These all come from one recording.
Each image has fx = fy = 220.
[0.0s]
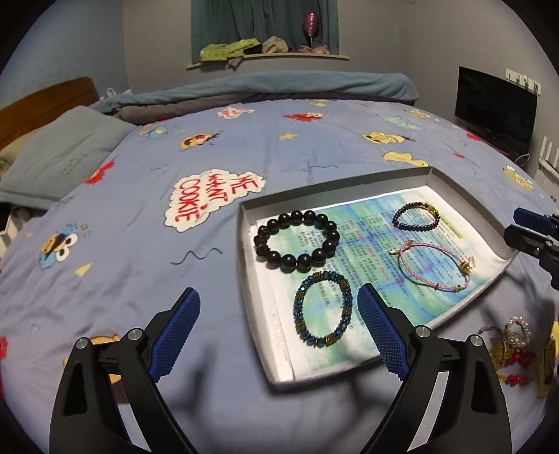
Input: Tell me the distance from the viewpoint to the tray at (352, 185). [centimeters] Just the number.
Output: 25.6
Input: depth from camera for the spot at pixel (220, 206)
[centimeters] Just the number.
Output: 27.7
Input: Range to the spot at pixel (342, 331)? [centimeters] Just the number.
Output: 14.7
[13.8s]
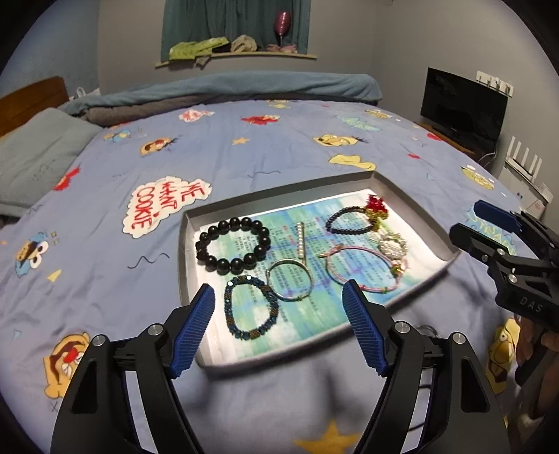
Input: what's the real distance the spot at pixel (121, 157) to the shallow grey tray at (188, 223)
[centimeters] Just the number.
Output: 42.4
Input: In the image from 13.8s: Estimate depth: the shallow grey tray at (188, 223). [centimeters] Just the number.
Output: 25.3
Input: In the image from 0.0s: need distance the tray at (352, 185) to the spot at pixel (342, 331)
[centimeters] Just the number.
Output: 17.8
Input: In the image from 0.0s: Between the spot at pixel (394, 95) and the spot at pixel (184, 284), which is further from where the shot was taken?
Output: spot at pixel (394, 95)
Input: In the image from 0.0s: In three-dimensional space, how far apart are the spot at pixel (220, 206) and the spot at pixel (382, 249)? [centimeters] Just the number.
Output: 20.5
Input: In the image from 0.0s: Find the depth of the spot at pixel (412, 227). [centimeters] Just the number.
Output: 21.8
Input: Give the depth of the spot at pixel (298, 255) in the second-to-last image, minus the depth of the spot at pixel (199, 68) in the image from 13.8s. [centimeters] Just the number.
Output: -130.7
